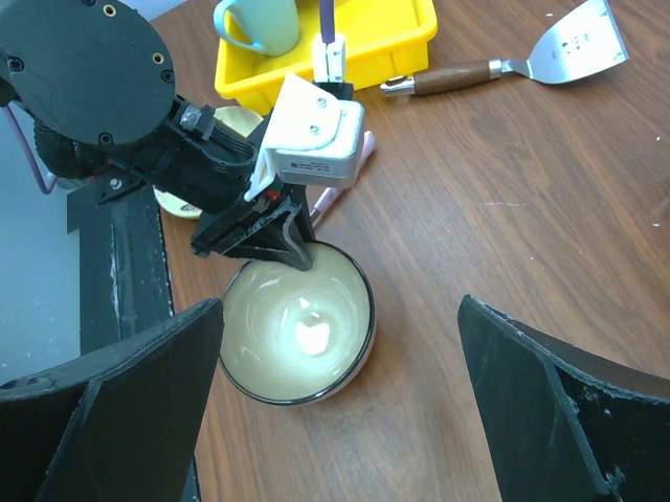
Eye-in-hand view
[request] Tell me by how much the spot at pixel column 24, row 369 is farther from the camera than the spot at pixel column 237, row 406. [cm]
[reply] 7.7
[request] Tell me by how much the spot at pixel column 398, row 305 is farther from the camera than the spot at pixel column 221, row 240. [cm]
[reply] 7.2
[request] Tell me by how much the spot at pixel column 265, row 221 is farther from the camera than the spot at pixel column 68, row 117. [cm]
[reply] 10.3
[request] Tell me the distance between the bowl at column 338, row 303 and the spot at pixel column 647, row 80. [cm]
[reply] 35.5
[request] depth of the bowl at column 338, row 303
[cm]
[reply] 35.2
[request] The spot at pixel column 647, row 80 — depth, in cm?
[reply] 38.0
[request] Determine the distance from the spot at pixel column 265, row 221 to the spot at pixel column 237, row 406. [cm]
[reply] 19.3
